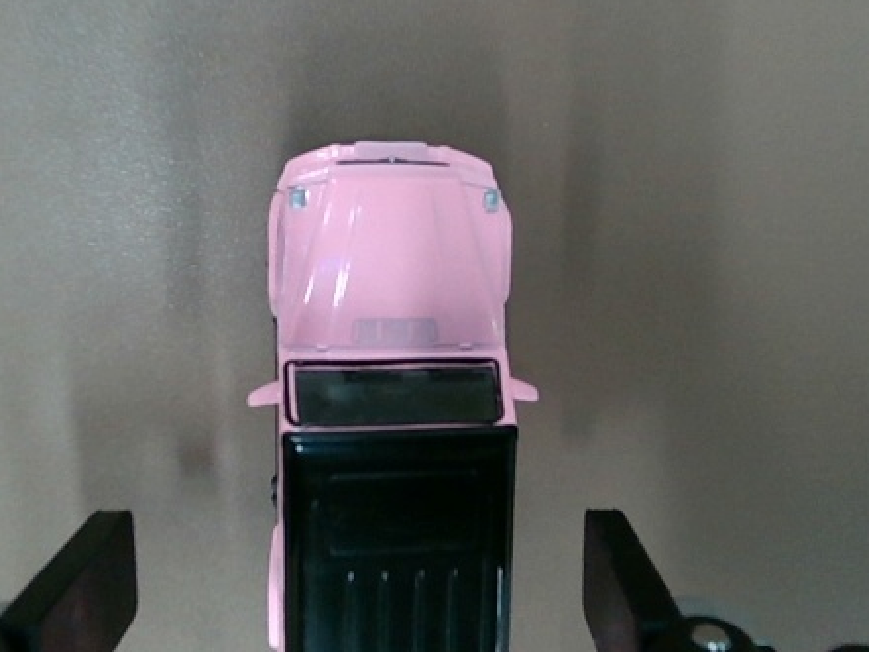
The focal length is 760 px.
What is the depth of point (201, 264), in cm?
17.5
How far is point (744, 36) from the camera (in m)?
0.183
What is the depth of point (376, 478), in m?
0.135
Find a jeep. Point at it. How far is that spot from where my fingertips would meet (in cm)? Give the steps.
Where the fingertips would meet: pixel (361, 524), depth ≈ 16.4 cm
Jeep: pixel (394, 405), depth ≈ 14.0 cm
Forward = object depth − fingertip depth = 14.0 − 16.4 = -2.4 cm
Right of the fingertips ≈ 0.8 cm
Down from the fingertips ≈ -3.1 cm
Straight-line distance = √(forward² + right² + down²) = √((-2.4)² + 0.8² + (-3.1)²) = 4.0 cm
